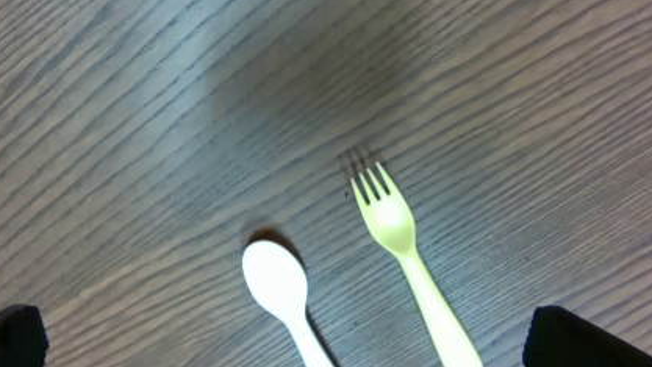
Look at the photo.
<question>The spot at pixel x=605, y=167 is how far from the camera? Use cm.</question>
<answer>approx. 29.6 cm</answer>
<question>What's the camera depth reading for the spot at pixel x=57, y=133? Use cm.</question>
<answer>approx. 26.1 cm</answer>
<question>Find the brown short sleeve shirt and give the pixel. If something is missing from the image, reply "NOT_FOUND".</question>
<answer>NOT_FOUND</answer>
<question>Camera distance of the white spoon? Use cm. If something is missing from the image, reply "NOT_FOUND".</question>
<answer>approx. 30.9 cm</answer>
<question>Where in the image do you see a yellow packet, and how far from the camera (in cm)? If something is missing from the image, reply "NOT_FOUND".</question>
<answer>NOT_FOUND</answer>
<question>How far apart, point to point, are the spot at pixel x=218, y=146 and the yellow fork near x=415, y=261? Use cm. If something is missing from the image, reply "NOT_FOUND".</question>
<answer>approx. 13.0 cm</answer>
